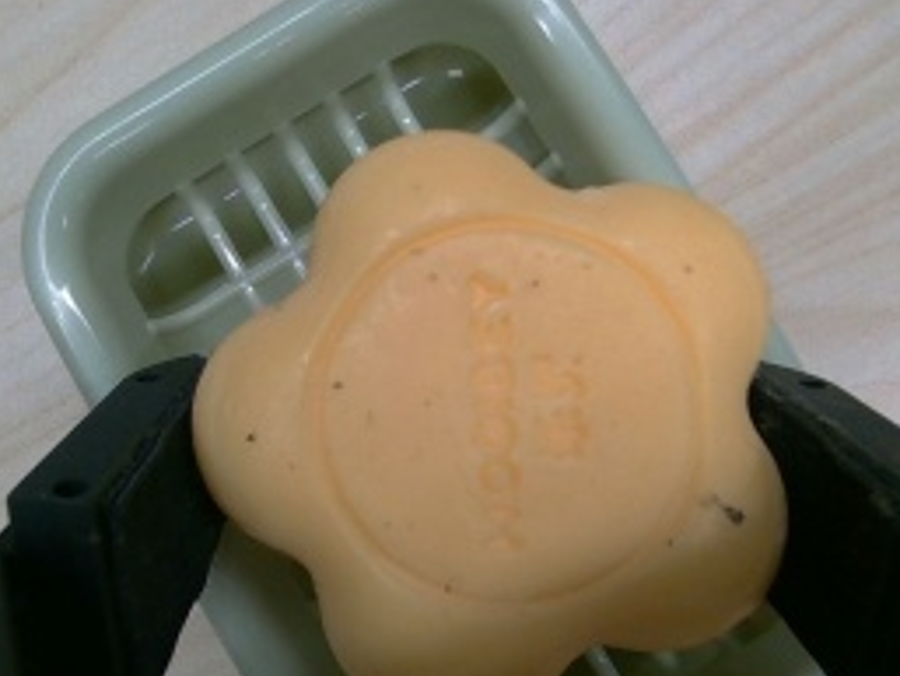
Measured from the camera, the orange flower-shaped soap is 3 inches away.
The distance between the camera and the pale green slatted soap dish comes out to 4 inches.
